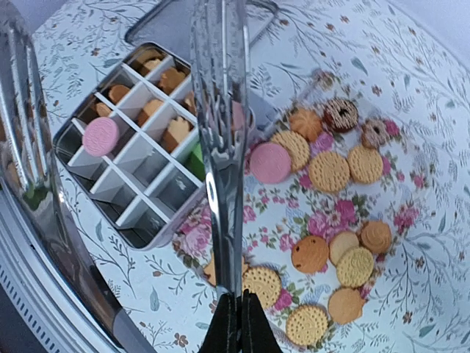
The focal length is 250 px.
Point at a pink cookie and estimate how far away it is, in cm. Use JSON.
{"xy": [269, 162], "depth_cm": 26.6}
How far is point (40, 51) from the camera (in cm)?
34.4
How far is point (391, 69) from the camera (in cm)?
31.1
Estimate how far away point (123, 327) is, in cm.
24.5
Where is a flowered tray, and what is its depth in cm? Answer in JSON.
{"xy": [283, 212], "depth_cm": 27.0}
